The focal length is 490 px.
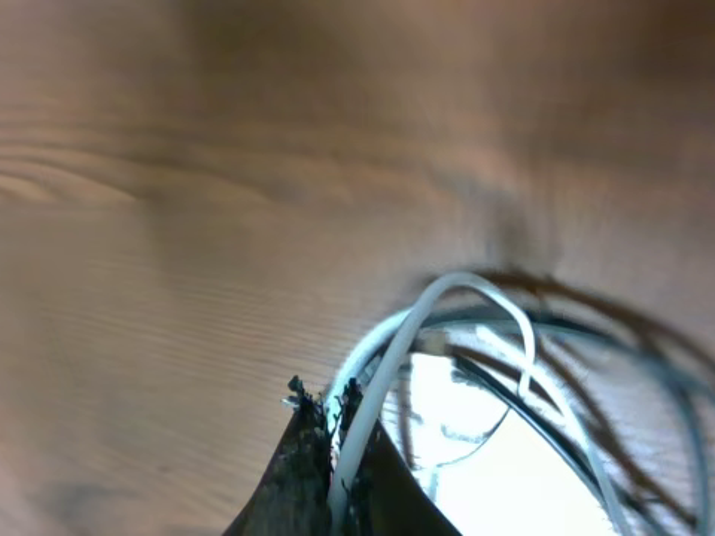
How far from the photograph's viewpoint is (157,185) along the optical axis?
252 mm

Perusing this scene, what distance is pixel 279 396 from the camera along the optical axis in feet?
0.778

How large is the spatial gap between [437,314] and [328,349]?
0.054 m

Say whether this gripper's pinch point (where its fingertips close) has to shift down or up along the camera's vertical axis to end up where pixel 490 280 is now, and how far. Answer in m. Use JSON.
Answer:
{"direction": "up", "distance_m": 0.030}

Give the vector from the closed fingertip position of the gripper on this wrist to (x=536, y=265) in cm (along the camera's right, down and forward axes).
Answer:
(7.3, -3.5, 8.8)

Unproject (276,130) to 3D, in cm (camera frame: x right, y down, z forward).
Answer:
(-3.7, -6.3, 21.9)

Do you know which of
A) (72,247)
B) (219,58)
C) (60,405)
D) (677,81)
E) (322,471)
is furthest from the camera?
(60,405)

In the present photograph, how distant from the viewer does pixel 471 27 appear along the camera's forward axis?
0.181 m

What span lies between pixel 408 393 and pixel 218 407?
109mm

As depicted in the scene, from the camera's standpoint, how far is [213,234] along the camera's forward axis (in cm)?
24.1

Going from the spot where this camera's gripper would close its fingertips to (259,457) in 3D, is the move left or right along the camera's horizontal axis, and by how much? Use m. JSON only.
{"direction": "left", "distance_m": 0.043}

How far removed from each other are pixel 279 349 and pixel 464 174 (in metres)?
0.118

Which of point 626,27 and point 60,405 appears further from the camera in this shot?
point 60,405

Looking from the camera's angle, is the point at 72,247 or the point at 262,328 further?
the point at 72,247

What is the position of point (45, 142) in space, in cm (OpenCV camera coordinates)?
(-19.4, -7.8, 28.5)

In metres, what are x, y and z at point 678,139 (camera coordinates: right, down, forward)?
(0.102, -0.041, 0.161)

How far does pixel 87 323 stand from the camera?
11.40 inches

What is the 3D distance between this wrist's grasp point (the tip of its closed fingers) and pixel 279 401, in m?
0.150

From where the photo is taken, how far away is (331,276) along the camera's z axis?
0.712 feet

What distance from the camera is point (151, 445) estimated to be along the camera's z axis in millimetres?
280

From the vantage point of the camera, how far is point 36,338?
0.313 metres

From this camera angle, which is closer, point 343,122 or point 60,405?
point 343,122

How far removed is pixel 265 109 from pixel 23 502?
35.1cm

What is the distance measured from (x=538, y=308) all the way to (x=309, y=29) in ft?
0.489

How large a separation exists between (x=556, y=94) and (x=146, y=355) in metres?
0.242

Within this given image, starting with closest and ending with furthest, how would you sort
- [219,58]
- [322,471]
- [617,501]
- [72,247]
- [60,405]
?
[322,471], [617,501], [219,58], [72,247], [60,405]

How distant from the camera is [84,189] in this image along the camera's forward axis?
0.275m
